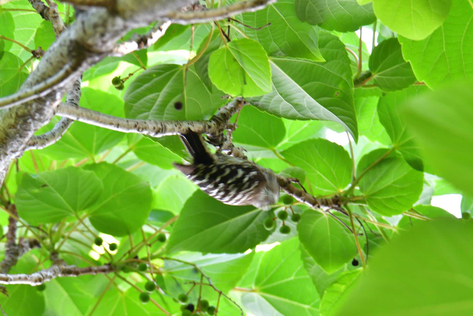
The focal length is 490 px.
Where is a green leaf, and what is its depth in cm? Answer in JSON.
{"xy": [313, 87], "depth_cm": 47.5}
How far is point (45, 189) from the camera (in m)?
0.56
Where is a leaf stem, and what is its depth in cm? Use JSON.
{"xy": [356, 237], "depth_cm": 52.6}
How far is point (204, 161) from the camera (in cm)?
47.8
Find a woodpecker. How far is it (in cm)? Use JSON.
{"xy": [228, 176], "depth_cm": 47.9}
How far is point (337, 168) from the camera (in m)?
0.57
